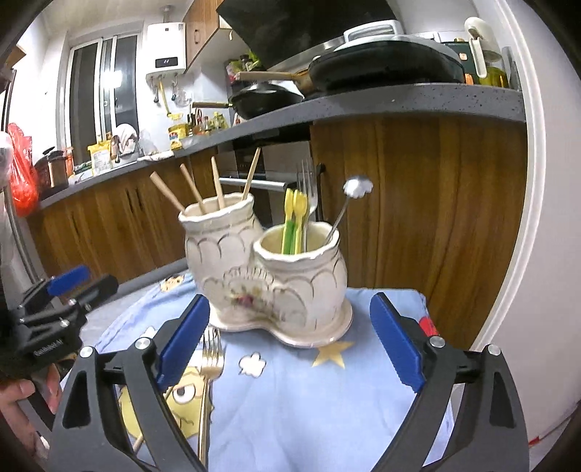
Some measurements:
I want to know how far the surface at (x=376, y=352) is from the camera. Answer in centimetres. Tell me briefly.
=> Depth: 20 cm.
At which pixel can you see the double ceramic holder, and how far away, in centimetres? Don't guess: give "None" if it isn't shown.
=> (x=268, y=275), 19 cm
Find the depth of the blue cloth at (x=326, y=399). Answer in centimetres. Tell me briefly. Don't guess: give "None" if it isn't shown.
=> It's roughly 16 cm from the lens.
